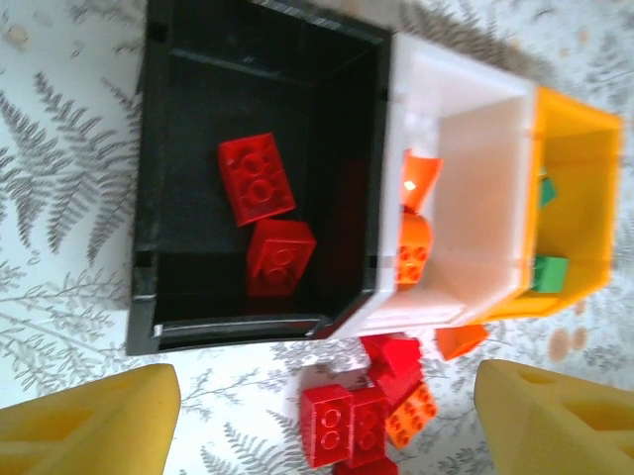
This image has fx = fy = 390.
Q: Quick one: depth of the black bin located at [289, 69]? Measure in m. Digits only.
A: 0.240
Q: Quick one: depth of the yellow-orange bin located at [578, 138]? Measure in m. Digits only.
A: 0.329
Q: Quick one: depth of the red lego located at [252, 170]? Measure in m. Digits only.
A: 0.228
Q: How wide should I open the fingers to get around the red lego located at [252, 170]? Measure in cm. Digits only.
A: 3.6
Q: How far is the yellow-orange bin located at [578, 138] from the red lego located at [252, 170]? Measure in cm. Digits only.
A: 28.5
